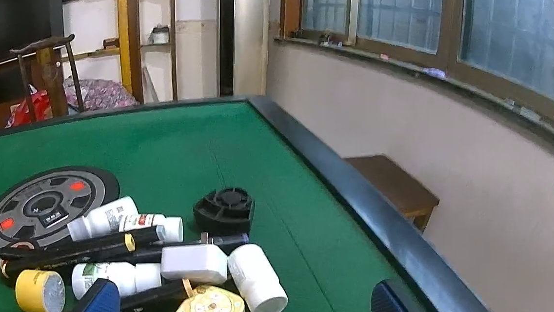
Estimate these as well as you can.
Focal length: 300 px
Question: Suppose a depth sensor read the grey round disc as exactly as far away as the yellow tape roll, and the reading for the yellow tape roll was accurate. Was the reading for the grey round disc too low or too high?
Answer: too low

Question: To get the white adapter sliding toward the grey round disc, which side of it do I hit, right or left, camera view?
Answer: right

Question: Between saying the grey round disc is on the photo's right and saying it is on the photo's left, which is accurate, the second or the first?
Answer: the second

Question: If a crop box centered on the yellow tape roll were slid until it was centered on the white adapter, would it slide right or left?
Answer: right

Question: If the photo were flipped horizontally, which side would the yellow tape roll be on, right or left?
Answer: right

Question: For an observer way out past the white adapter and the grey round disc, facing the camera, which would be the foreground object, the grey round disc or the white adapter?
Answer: the grey round disc

